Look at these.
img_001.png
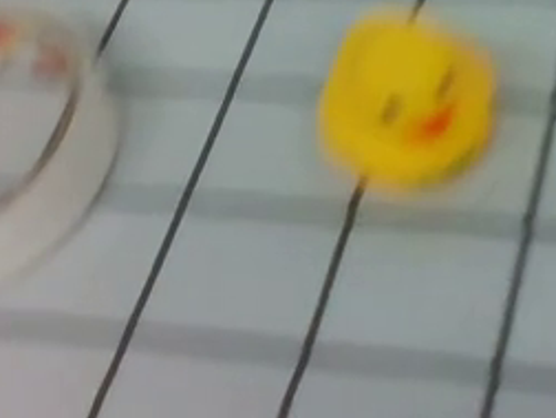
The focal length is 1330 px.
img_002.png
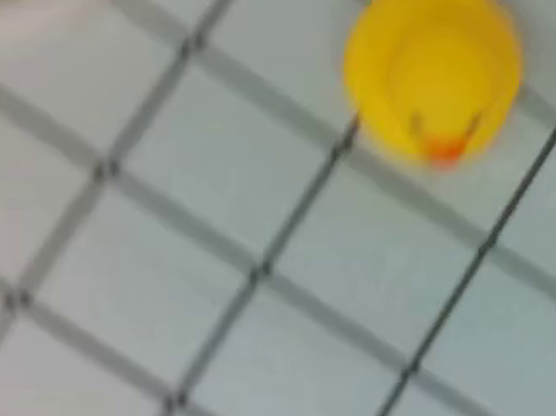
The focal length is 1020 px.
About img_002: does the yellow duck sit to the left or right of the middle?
right
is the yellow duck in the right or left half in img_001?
right
